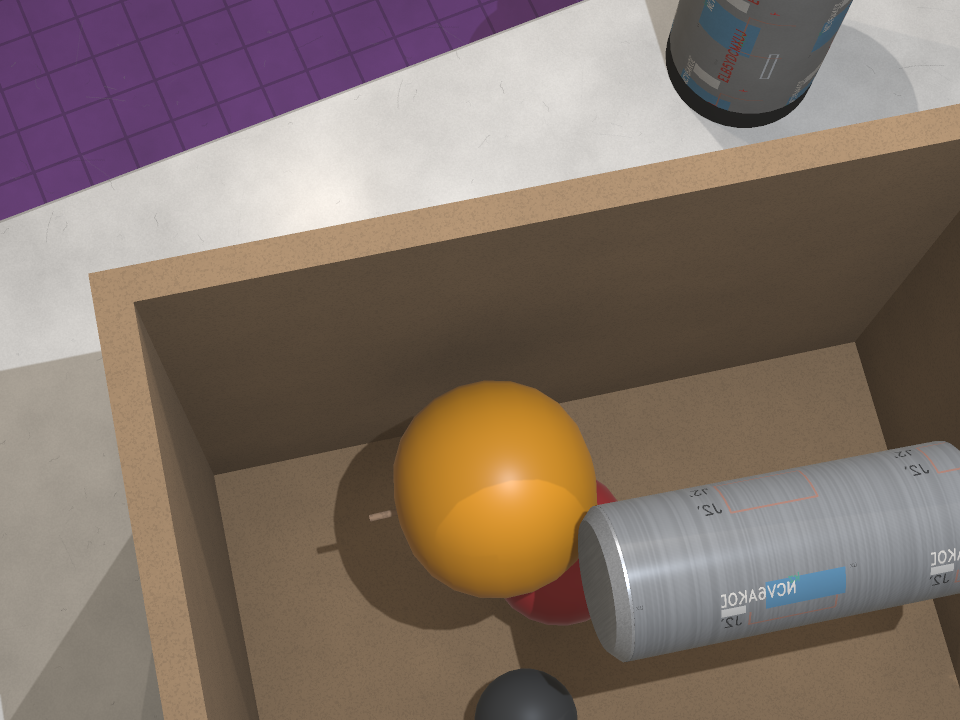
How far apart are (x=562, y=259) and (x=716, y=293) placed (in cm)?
9.5

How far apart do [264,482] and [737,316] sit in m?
0.205

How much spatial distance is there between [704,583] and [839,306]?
0.551ft

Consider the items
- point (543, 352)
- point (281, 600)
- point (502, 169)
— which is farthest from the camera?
point (502, 169)

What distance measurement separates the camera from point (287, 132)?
2.499 feet

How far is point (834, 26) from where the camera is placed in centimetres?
70.0

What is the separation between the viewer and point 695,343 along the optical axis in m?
0.685

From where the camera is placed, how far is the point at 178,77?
4.713 feet

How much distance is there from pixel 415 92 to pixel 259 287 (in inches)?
10.79

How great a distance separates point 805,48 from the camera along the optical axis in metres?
0.704

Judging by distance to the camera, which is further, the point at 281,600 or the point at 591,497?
the point at 281,600

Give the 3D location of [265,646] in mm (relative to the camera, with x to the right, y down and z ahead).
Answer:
(-86, 115, 692)

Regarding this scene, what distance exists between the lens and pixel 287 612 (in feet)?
2.283

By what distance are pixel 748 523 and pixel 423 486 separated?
0.110 meters

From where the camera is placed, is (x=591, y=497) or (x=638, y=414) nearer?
(x=591, y=497)

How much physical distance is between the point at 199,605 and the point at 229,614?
4.75 inches

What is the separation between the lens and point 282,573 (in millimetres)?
701

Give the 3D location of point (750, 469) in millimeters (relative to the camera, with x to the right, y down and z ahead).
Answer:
(113, 46, 721)

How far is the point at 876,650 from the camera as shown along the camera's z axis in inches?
27.58

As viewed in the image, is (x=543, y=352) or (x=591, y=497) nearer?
(x=591, y=497)

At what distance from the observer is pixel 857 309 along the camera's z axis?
691 mm

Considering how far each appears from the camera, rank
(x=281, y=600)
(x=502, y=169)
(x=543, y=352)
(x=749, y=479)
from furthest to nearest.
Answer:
(x=502, y=169)
(x=281, y=600)
(x=543, y=352)
(x=749, y=479)

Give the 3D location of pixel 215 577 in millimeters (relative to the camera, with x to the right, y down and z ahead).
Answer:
(-93, 76, 605)
